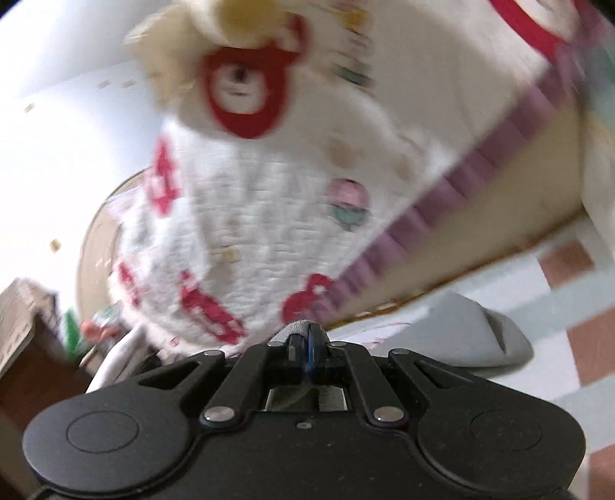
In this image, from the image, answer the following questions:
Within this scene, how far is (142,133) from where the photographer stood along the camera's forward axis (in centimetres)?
192.8

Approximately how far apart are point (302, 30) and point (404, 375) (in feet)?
1.39

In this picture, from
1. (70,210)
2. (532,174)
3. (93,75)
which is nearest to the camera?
(532,174)

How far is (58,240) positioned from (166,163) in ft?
4.43

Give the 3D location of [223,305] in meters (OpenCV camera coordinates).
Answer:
(-0.204, 0.096, 0.702)

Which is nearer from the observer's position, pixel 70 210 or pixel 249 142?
pixel 249 142

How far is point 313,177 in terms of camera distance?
0.42 meters

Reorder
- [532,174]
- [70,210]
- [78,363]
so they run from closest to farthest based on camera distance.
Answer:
[532,174] < [78,363] < [70,210]

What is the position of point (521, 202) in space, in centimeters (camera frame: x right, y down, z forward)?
(29.6, -8.9, 29.8)

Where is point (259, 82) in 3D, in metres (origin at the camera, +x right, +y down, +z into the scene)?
(-0.068, -0.286, 0.371)

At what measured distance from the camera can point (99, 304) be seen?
4.186 ft

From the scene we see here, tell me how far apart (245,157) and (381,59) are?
270 millimetres

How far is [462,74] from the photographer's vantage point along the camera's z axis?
0.784 feet

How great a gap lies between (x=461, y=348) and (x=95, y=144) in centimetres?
245.0

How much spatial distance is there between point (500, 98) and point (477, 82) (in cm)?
3.2

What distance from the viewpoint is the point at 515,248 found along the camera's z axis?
33.5 centimetres

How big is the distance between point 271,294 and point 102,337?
87.4cm

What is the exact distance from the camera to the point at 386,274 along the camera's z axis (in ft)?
1.49

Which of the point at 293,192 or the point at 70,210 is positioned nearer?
the point at 293,192

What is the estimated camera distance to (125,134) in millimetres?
1820

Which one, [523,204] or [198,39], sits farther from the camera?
[198,39]

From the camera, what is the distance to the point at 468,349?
0.24 metres

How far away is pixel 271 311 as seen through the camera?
630 mm
